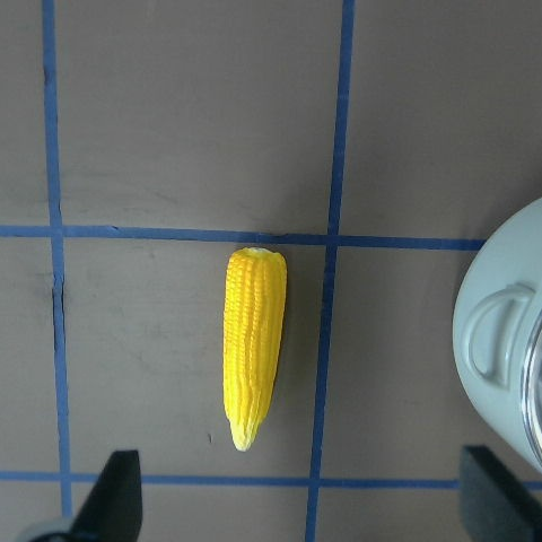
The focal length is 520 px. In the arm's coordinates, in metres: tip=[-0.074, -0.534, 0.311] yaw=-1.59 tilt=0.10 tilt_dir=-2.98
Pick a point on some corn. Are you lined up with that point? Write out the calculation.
Corn: at (255, 270)
Going straight down, the gripper lands at: (264, 277)
Offset right in the image ≈ -0.007 m
Offset up in the image ≈ 0.005 m
Image right, in the arm's axes = (cos(yaw), sin(yaw)) = (cos(-1.59), sin(-1.59)) = (-0.019, -1.000)
Image up, in the arm's axes = (-sin(yaw), cos(yaw)) = (1.000, -0.019)
Move = offset right × image right + offset up × image up = -0.007 × (-0.019, -1.000) + 0.005 × (1.000, -0.019) = (0.005, 0.007) m
Target = tip + move = (-0.074, -0.534) + (0.005, 0.007) = (-0.069, -0.527) m
Length of the move = √(0.005² + 0.007²) = 0.009 m
Lined up (within 0.02 m)? 0.009 < 0.02, so yes
